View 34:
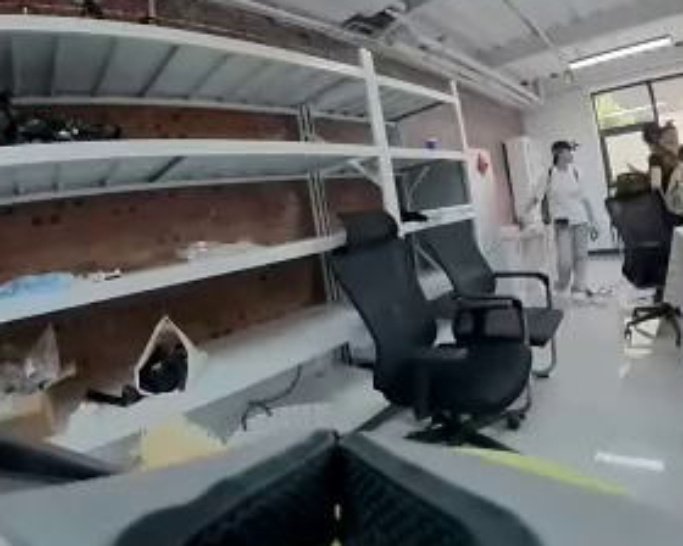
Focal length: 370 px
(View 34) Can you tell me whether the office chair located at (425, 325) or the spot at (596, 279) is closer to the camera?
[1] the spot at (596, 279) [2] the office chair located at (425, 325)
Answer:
2
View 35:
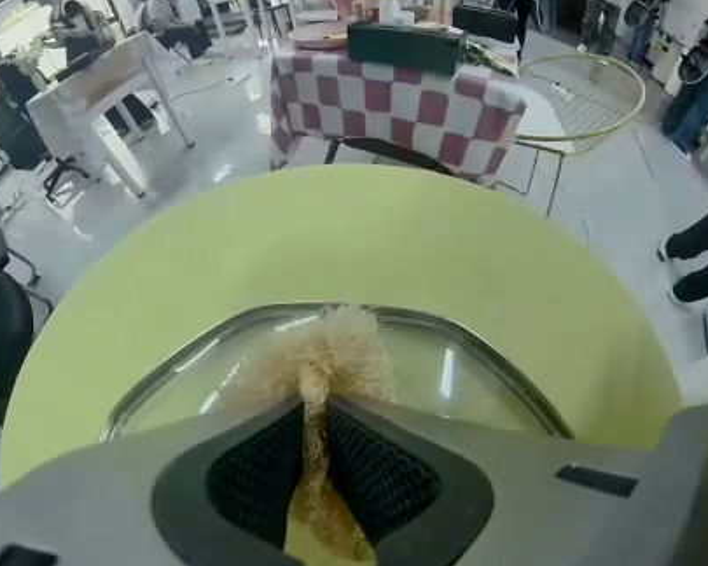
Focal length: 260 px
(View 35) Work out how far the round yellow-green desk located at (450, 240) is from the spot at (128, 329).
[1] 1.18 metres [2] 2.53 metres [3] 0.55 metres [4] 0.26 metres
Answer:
4
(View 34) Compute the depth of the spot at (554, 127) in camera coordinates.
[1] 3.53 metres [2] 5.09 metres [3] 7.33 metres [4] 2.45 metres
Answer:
2
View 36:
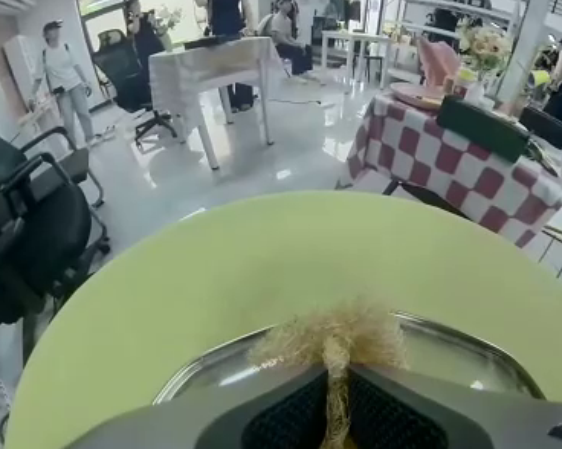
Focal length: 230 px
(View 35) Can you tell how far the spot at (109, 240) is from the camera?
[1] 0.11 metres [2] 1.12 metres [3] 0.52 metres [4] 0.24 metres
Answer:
2
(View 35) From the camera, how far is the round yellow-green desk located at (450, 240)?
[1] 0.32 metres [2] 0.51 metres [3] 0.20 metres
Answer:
3
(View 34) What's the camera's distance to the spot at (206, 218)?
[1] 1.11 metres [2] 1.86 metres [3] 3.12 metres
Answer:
2
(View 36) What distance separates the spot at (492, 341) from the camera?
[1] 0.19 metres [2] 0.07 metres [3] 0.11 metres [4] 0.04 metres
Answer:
3
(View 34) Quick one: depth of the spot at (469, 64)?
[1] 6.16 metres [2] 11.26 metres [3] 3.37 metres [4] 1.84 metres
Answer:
3
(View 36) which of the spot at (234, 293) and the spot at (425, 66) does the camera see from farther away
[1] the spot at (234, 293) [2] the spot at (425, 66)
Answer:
2
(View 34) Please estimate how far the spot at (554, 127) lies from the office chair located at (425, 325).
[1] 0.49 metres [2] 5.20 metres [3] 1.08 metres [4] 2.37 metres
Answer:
2
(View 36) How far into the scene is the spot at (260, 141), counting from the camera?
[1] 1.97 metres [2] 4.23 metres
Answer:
1
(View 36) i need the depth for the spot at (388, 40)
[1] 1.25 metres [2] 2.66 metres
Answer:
2
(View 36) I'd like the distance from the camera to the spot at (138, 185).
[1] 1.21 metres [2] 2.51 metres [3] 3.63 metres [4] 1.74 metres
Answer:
4
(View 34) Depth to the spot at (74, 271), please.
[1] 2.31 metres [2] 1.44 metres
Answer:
2
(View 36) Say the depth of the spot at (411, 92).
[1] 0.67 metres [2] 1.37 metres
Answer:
1
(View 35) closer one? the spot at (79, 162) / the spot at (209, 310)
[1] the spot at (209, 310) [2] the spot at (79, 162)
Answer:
1
